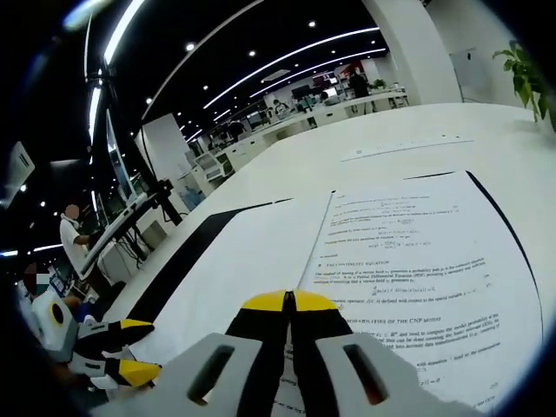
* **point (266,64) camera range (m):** 3.803
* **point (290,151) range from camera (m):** 0.599
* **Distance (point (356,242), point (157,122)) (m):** 5.226
